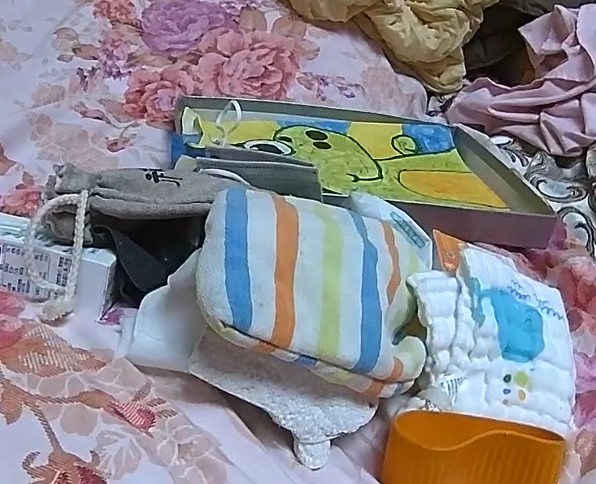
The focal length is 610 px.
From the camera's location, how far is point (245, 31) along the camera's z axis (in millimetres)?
836

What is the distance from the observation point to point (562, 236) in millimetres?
569

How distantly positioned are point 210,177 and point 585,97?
564mm

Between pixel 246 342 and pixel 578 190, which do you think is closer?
pixel 246 342

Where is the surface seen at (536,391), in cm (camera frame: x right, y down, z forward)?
(14.7, 8.2, 34.3)

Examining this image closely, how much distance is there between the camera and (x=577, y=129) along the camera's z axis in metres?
0.716

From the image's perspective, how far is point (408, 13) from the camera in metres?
0.883

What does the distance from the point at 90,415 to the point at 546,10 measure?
906mm

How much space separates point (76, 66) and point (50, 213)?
409 mm

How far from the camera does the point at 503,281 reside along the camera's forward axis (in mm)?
367

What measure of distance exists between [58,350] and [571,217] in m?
0.520

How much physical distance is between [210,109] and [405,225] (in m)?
0.351

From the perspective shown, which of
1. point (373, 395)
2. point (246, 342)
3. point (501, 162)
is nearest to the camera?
point (246, 342)

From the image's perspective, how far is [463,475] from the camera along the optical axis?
0.288 m

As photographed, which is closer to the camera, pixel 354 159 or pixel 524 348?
pixel 524 348

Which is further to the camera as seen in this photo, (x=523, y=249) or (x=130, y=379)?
(x=523, y=249)

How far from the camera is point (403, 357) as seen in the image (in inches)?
12.08

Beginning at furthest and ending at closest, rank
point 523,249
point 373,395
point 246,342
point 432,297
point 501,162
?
1. point 501,162
2. point 523,249
3. point 432,297
4. point 373,395
5. point 246,342

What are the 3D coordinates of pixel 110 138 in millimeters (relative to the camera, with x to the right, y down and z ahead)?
(-184, -109, 592)

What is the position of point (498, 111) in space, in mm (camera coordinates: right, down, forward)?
(267, -178, 763)

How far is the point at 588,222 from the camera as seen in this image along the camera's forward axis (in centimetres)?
57.7

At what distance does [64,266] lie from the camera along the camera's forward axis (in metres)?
0.339

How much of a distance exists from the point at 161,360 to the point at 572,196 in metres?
0.501
